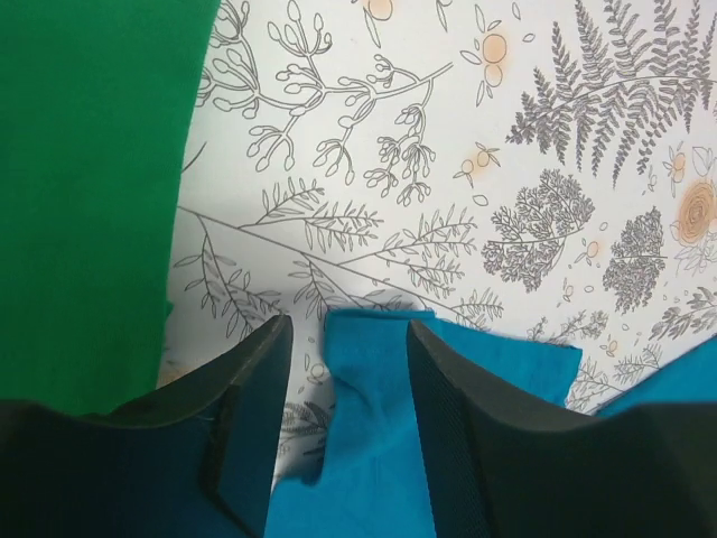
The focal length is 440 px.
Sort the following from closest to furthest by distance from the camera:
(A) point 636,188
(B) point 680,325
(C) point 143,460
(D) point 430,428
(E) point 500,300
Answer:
(C) point 143,460, (D) point 430,428, (E) point 500,300, (A) point 636,188, (B) point 680,325

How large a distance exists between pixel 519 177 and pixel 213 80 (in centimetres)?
13.6

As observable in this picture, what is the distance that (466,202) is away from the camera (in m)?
0.188

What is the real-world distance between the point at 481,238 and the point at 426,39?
8.5 cm

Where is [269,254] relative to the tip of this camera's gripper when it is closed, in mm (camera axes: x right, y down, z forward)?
(-27, -24, 5)

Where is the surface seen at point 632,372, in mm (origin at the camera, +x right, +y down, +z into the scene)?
(185, 65, 284)

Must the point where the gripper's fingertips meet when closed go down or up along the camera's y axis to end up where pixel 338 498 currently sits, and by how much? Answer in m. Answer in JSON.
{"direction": "down", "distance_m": 0.082}

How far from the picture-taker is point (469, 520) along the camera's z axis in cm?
7.3

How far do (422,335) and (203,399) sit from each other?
64 millimetres

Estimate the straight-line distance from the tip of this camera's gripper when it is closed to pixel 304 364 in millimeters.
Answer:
33

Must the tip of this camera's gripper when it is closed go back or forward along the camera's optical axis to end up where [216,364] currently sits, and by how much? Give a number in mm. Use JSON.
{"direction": "back", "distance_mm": 51}

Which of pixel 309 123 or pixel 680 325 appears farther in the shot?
pixel 680 325

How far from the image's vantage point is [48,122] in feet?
0.343

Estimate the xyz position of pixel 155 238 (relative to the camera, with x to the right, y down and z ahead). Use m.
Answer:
(-0.055, -0.010, 0.123)

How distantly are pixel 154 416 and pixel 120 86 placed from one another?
86mm

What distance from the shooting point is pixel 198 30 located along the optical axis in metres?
0.114

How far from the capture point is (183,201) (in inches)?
5.41

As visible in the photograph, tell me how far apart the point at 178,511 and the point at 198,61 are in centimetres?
10.7

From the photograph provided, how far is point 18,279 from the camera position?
4.28 inches

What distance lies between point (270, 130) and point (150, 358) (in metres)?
0.081

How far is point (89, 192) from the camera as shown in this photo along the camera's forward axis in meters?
0.112

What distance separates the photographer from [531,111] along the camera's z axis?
19.3 centimetres

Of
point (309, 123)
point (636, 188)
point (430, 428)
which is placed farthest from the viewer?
point (636, 188)

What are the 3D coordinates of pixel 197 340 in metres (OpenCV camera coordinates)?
(-0.052, 0.023, 0.150)

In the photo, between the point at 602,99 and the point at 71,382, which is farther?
the point at 602,99

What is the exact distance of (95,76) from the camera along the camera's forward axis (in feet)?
0.349

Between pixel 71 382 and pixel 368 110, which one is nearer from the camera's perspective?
pixel 71 382
